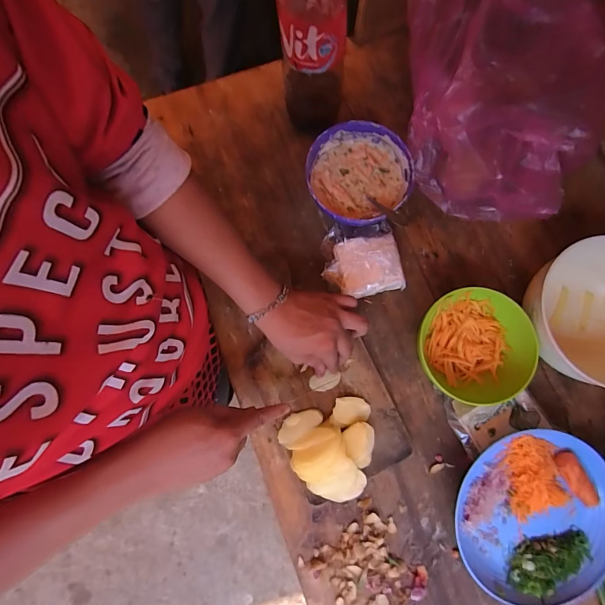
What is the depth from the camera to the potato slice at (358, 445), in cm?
48.5
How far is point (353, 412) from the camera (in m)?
0.49
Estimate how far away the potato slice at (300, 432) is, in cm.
48.9
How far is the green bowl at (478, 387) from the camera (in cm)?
48.3
